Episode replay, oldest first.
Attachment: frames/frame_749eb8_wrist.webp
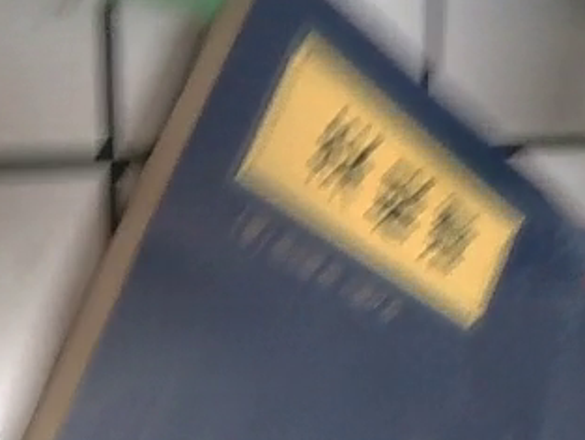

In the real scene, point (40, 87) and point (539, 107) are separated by 7 inches, point to point.
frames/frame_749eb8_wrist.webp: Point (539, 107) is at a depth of 10 inches.
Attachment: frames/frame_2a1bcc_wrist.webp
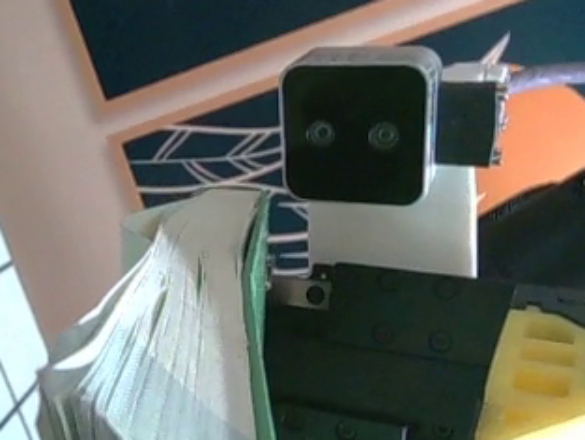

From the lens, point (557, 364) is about 7 inches away.
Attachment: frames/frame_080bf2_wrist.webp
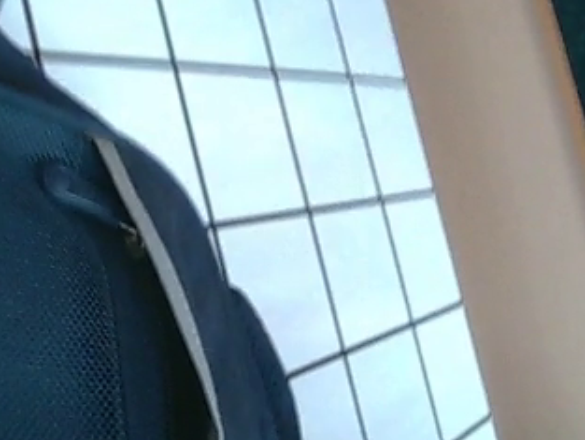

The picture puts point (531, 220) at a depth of 28 inches.
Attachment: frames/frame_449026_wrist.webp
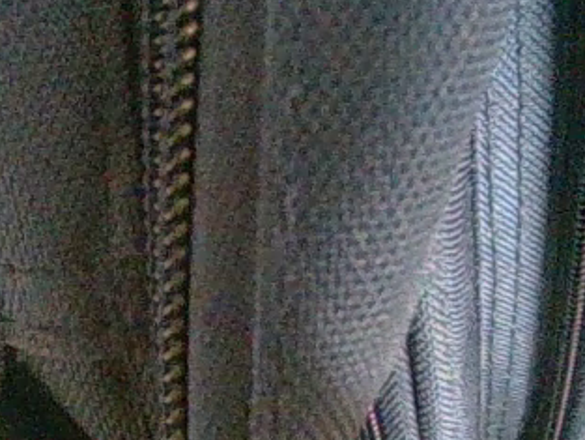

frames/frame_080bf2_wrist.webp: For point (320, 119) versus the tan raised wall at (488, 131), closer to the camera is point (320, 119).
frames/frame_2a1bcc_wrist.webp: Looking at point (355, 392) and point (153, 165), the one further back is point (153, 165).
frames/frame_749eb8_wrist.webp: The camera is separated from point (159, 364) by 6 inches.
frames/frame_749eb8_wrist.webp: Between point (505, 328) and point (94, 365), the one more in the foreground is point (94, 365).
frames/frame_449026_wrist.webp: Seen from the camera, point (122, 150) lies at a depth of 3 inches.
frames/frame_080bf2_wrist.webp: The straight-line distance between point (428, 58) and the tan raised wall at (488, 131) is 4 inches.
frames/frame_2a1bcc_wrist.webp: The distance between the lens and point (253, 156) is 28 inches.
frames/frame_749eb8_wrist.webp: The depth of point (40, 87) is 5 inches.
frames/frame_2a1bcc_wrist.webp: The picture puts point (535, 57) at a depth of 27 inches.
